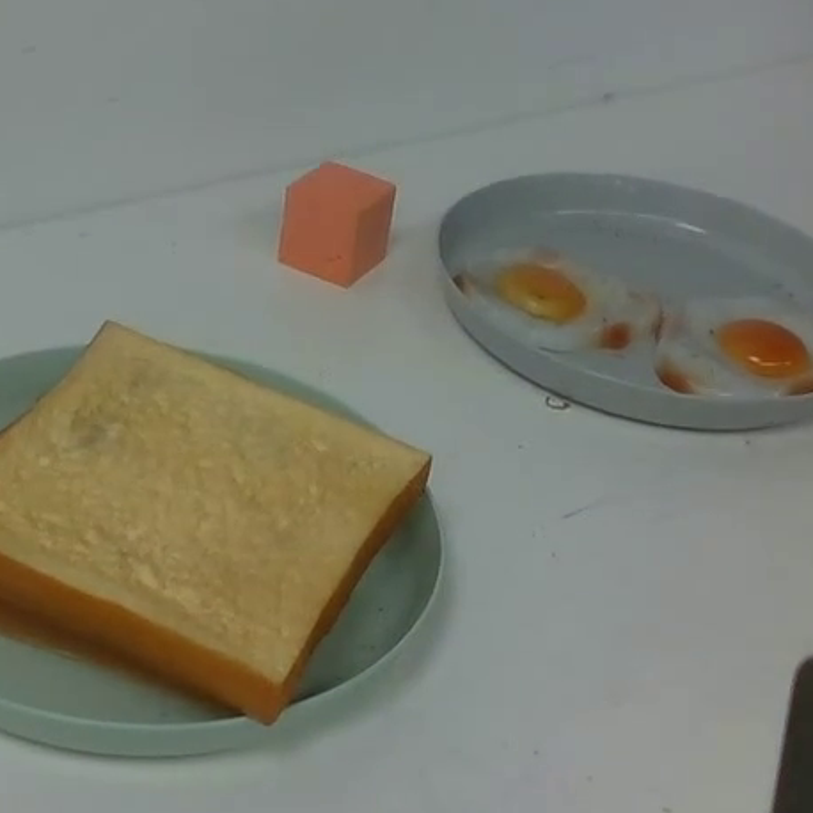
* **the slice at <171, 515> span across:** 11 centimetres.
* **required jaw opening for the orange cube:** 5 centimetres.
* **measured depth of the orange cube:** 66 centimetres.
